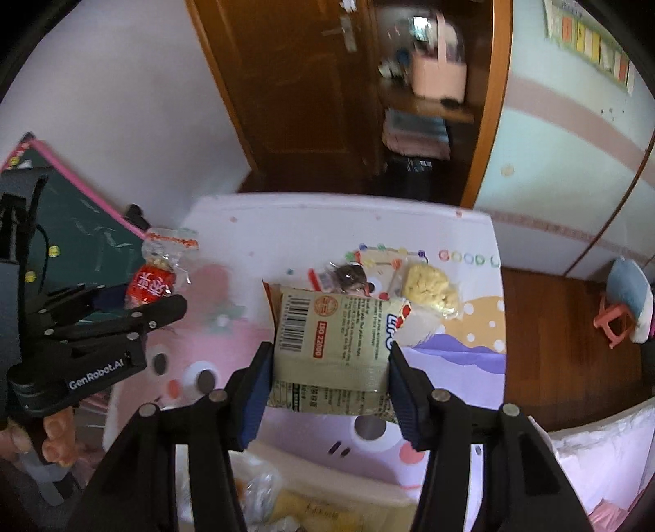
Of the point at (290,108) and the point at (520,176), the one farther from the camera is the point at (290,108).
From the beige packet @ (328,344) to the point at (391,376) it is 3 cm.
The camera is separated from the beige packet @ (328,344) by 11 cm.
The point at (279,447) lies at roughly 27 cm from the camera.
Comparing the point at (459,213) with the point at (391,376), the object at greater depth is the point at (459,213).
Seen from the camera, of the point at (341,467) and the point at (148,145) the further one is the point at (148,145).
